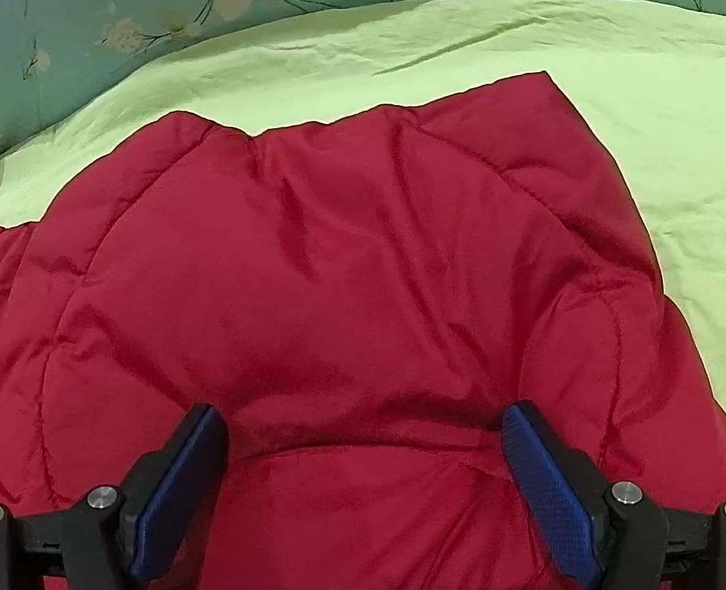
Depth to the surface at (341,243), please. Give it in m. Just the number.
0.131
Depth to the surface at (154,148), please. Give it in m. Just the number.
0.159
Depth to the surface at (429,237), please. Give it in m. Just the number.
0.129
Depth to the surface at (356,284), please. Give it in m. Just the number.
0.124
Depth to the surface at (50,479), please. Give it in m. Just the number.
0.104
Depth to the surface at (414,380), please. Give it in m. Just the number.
0.111
